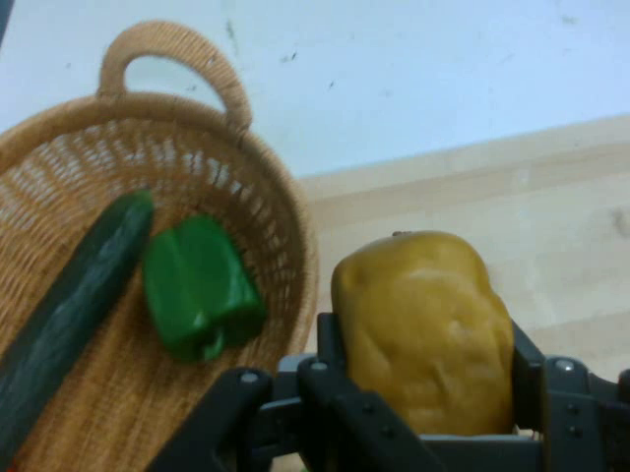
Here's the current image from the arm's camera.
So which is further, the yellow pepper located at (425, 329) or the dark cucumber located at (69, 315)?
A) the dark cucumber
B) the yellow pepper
A
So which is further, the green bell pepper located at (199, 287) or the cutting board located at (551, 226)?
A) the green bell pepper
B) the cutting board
B
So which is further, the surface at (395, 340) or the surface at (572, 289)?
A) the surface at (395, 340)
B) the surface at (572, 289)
B
